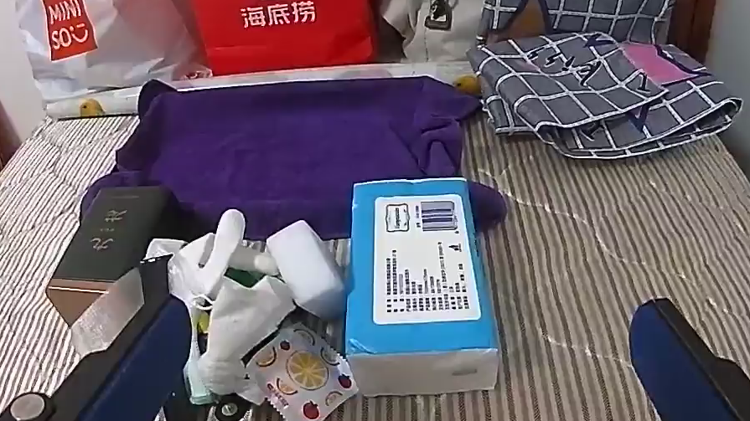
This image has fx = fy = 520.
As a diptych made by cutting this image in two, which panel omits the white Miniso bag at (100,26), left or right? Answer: Right.
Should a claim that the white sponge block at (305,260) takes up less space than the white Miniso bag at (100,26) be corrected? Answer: No.
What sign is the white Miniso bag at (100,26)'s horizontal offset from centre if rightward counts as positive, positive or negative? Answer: Negative.
